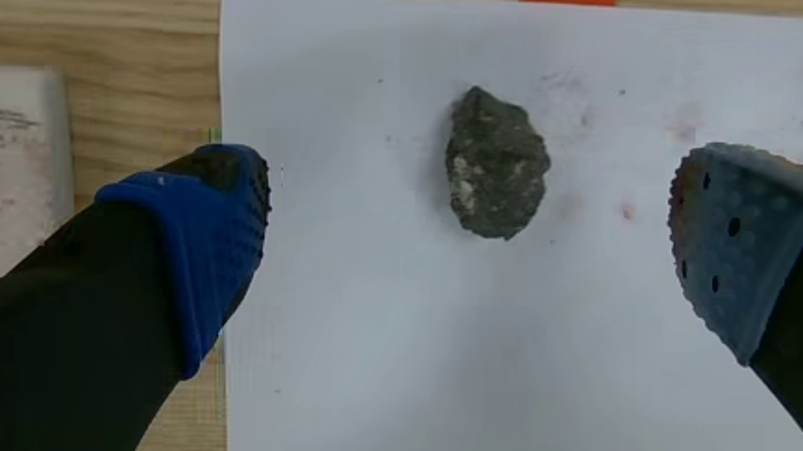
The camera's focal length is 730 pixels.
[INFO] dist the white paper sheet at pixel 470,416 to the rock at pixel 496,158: 7.3 centimeters.
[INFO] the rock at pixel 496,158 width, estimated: 2.0 centimeters.
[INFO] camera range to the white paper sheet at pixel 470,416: 18.0 centimeters.
